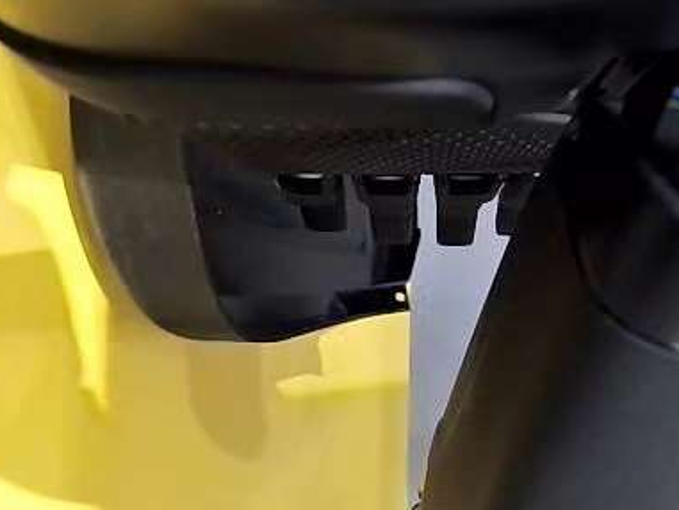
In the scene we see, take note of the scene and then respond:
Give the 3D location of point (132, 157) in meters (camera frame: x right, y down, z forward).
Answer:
(-0.049, -0.023, 0.142)

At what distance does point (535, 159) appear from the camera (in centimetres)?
8.1

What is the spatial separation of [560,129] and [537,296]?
2.3cm

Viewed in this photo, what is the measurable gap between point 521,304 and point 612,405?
0.056 ft

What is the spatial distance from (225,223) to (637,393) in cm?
14.8

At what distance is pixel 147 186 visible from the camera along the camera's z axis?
0.470ft

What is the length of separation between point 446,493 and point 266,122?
62mm

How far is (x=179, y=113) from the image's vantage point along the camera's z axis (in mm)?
66

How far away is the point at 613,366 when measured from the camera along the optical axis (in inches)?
2.33

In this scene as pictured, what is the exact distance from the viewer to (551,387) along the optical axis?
2.57 inches

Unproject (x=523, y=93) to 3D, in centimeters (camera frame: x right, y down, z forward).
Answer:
(2.1, -1.8, 5.9)

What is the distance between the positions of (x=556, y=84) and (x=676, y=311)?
2.8cm

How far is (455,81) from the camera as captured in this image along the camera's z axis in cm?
5.8

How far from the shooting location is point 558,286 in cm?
6.4

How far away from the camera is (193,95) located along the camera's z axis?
63 mm

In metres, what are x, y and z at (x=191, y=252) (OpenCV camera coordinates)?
(-0.038, 0.000, 0.149)

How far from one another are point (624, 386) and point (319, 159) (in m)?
0.056

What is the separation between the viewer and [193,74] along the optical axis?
61 millimetres
